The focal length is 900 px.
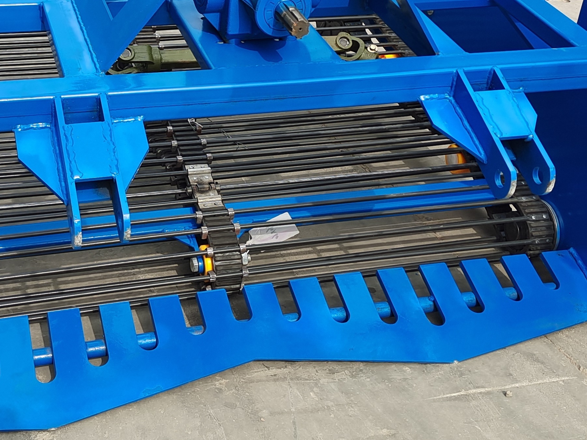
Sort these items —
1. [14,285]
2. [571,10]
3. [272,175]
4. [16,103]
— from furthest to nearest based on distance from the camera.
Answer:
[571,10] > [272,175] > [14,285] > [16,103]

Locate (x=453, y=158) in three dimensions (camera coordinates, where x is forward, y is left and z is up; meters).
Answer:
(3.14, -0.55, 0.22)

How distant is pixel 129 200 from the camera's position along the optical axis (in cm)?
250

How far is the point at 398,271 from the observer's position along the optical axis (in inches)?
103

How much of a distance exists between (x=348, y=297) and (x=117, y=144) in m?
0.90

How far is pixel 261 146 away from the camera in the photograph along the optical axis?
2.83 m

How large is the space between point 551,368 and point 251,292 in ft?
2.71

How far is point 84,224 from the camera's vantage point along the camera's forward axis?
90.9 inches

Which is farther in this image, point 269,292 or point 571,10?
point 571,10

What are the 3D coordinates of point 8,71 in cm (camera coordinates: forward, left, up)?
(297, 97, 51)

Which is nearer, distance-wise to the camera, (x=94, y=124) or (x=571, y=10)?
(x=94, y=124)

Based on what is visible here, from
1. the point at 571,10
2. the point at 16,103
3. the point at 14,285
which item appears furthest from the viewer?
the point at 571,10

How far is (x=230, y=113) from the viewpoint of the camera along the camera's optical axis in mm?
1999

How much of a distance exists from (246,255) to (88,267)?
429 mm

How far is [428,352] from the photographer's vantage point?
2470 mm

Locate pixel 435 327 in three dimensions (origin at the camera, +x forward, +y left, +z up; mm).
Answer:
(2523, -381, -285)

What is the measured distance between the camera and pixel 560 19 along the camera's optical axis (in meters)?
2.50

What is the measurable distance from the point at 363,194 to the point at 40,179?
1150mm

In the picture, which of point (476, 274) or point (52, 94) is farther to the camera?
point (476, 274)

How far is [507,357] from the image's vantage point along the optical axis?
8.33 ft

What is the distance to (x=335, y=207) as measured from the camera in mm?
2774

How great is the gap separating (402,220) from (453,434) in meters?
0.83

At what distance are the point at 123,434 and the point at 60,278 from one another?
0.52 meters
